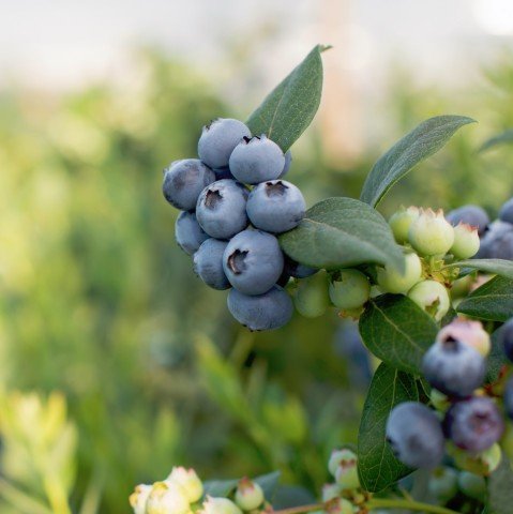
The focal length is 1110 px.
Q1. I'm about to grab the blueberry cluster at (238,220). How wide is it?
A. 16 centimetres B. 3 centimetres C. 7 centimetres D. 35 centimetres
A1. B. 3 centimetres

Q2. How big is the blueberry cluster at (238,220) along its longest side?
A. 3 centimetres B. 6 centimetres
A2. B. 6 centimetres

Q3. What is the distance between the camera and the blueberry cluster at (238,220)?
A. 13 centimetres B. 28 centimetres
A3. B. 28 centimetres

